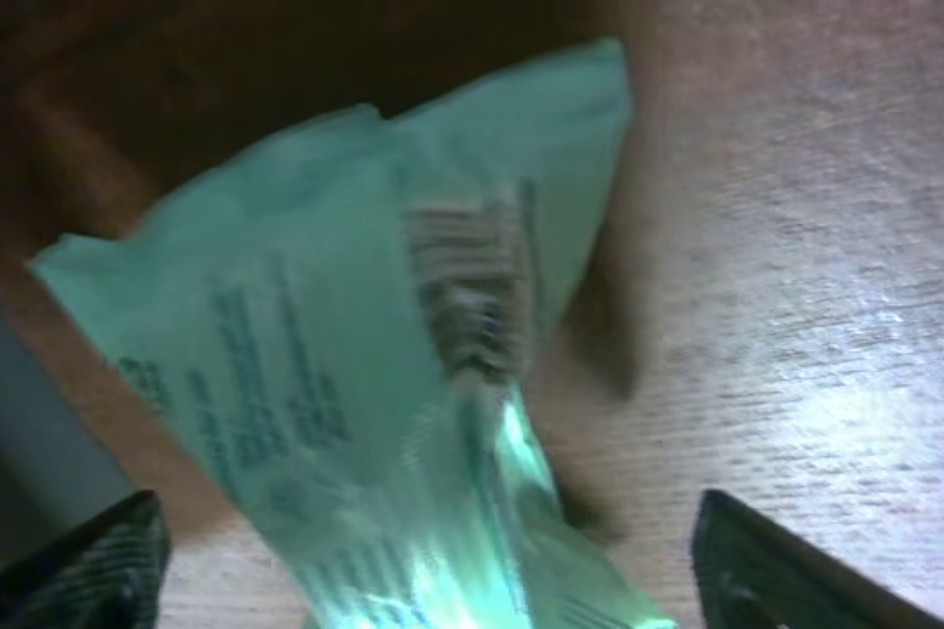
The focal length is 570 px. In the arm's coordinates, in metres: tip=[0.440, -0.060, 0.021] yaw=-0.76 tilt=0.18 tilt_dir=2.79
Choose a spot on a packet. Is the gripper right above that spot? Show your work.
Packet: at (350, 348)
Spot straight below the gripper: (432, 521)
Error right in the image ≈ -0.008 m
Error up in the image ≈ 0.041 m
Image right, in the arm's axes = (cos(yaw), sin(yaw)) = (cos(-0.76), sin(-0.76)) = (0.725, -0.689)
Image up, in the arm's axes = (-sin(yaw), cos(yaw)) = (0.689, 0.725)
Move = error right × image right + error up × image up = -0.008 × (0.725, -0.689) + 0.041 × (0.689, 0.725) = (0.022, 0.035) m
Goal = tip + move = (0.440, -0.060) + (0.022, 0.035) = (0.462, -0.025) m
Length of the move = √(0.022² + 0.035²) = 0.041 m
Lined up (within 0.02 m)? 0.041 ≥ 0.02, so no
